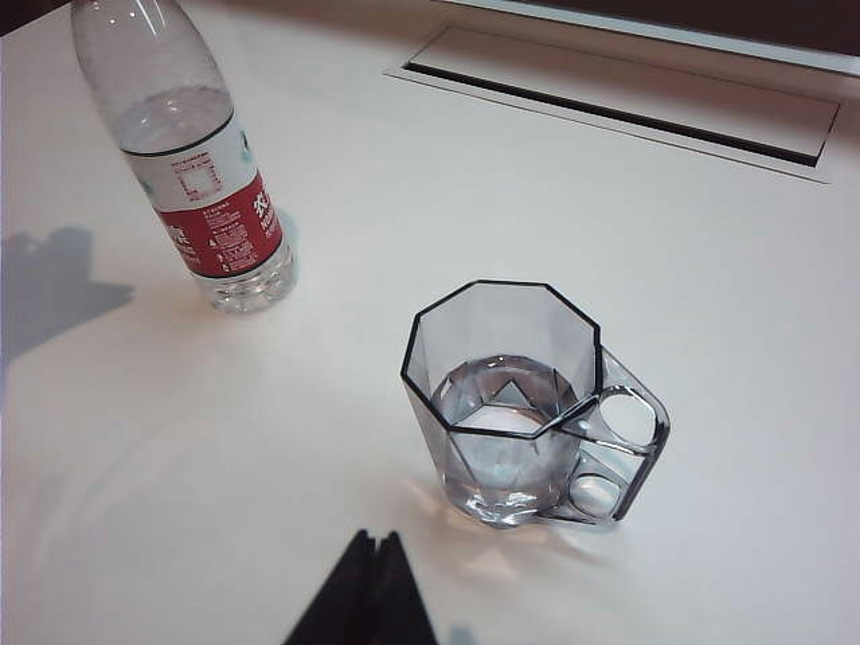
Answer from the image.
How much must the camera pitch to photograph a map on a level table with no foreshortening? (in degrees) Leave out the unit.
40
